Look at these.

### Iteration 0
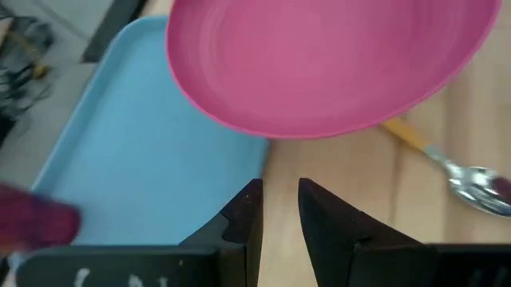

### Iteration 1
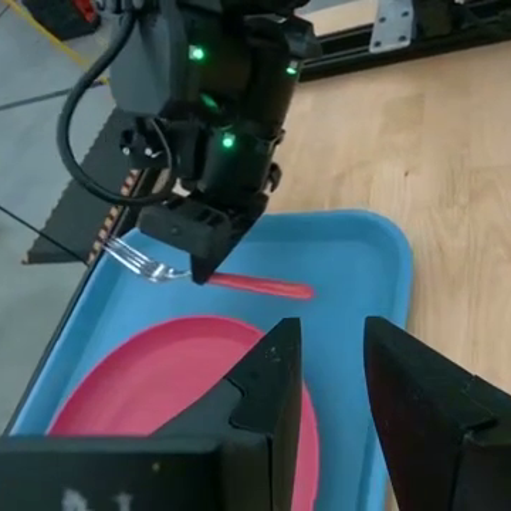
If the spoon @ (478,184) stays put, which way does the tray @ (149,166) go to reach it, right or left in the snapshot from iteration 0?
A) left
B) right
B) right
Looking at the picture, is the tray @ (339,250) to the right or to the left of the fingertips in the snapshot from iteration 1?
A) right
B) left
A) right
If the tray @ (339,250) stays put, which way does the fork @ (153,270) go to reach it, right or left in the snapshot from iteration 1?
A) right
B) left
A) right
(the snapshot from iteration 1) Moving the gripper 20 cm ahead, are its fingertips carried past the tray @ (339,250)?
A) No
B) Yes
A) No
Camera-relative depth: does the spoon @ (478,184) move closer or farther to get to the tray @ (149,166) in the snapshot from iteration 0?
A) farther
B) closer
A) farther
